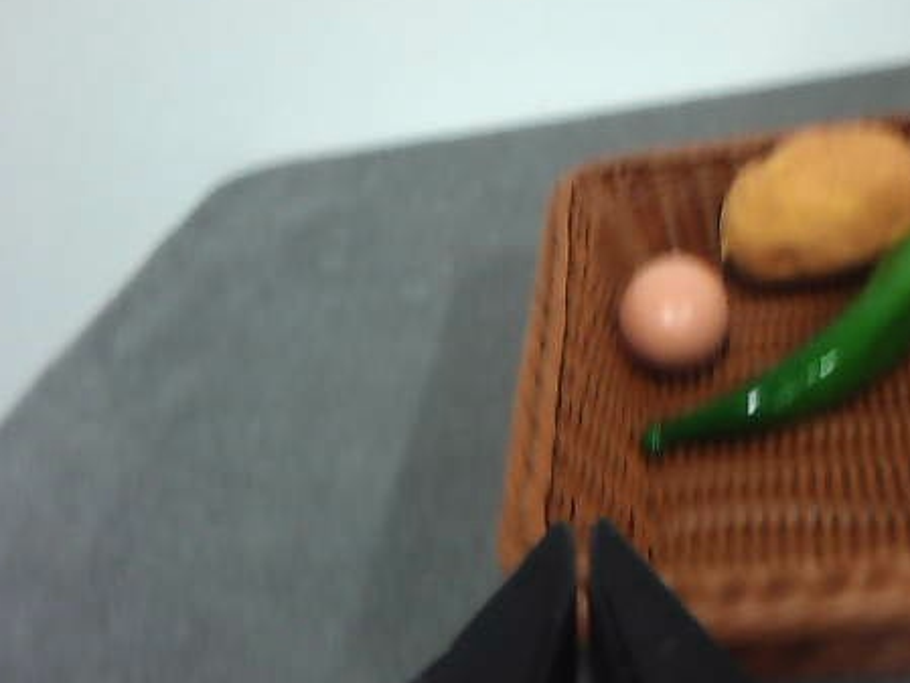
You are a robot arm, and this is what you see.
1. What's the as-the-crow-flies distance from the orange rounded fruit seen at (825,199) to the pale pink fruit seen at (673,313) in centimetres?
8.2 cm
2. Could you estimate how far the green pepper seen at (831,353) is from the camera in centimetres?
32.5 cm
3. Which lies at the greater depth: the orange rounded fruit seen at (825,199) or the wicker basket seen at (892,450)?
The orange rounded fruit
